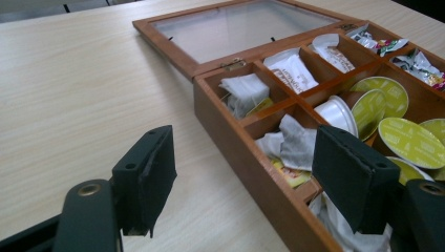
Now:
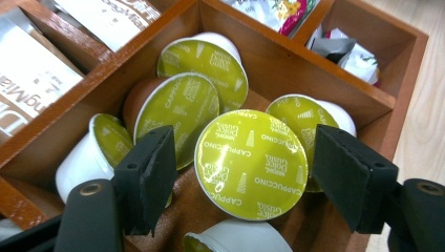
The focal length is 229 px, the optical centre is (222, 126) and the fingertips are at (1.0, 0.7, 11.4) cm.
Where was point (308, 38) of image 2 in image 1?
out of view
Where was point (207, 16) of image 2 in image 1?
[384, 71]
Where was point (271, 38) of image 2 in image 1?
[428, 88]
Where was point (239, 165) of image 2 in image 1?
[405, 139]
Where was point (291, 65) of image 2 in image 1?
[437, 106]
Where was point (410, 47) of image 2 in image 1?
out of view
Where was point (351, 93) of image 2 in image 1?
out of view
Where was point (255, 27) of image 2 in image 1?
[418, 81]
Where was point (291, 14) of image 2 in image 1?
[438, 82]
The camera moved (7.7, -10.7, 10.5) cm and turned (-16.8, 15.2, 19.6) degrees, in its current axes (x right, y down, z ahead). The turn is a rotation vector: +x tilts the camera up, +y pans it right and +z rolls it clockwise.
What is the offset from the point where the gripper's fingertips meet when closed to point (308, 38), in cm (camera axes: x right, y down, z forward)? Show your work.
In image 1: out of view, so can't triangulate
Estimated depth ≈ 12.7 cm
Right of the camera = (x - centre x) · depth / focal length = (308 - 222) · 12.7 / 229 = 4.8 cm
Down from the camera = (y - centre y) · depth / focal length = (38 - 126) · 12.7 / 229 = -4.9 cm
From the fingertips = (right, down, depth) - fingertips = (4.8, -4.9, 12.7) - (1.0, 0.7, 11.4) = (3.8, -5.6, 1.3) cm
Would closing now pinch that exact spot? no
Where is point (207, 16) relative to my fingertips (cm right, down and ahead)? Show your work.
In image 1: (384, 71)
Lens distortion: small
Corrected for the turn = (384, 71) rotated by (16.8, -15.2, -19.6) degrees = (285, -38)
Disparity in x = 285 - 207 = 78 px
Pixels from centre = 285 - 222 = 63 px
Depth = (focal length · move right - pixels from centre · move ahead) / disparity = (229 · 7.7 - 63 · 10.5) / 78 = (1763.3 - 661.5) / 78 = 1101.8 / 78 = 14.1 cm
Right of the camera = (x - centre x) · depth / focal length = (207 - 222) · 14.1 / 229 = -0.9 cm
Down from the camera = (y - centre y) · depth / focal length = (16 - 126) · 14.1 / 229 = -6.8 cm
From the fingertips = (right, down, depth) - fingertips = (-0.9, -6.8, 14.1) - (1.0, 0.7, 11.4) = (-1.9, -7.5, 2.7) cm
Would closing now pinch that exact spot? no
